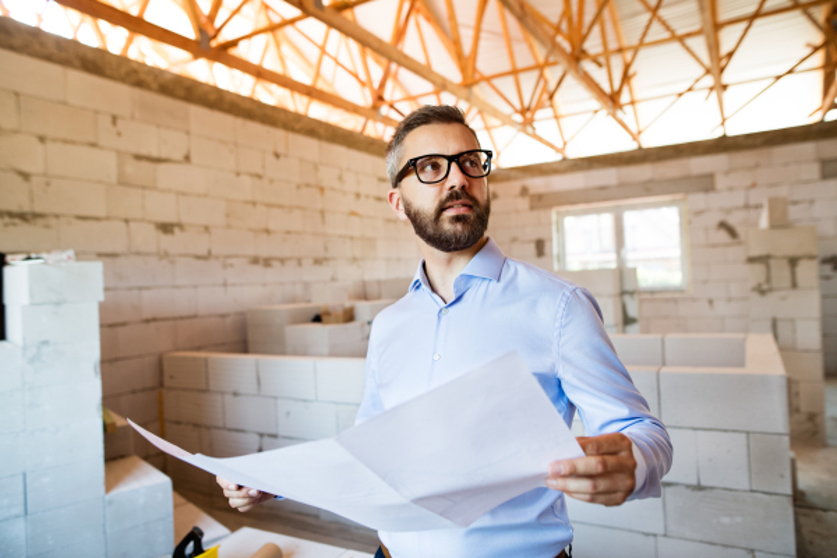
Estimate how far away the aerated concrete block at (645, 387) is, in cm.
264.1
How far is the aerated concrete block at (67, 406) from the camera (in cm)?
243.0
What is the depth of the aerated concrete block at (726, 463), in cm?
247.5
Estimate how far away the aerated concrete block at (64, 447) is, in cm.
241.8
